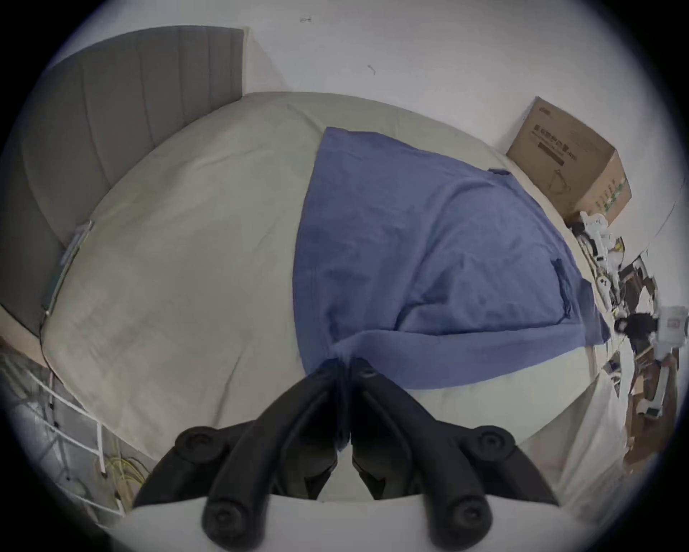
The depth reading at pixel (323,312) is 6.2 in.
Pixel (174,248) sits 6.3 in from the camera.
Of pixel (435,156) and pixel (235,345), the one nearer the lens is pixel (235,345).
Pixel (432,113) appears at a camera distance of 29.9 in.
